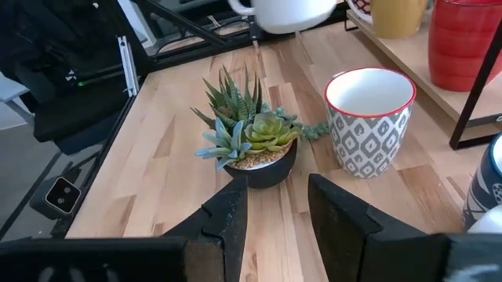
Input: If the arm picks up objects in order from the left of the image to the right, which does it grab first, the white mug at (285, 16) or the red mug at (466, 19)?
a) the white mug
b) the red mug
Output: a
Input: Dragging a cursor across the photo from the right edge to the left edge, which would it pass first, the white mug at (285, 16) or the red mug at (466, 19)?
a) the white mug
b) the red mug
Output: b
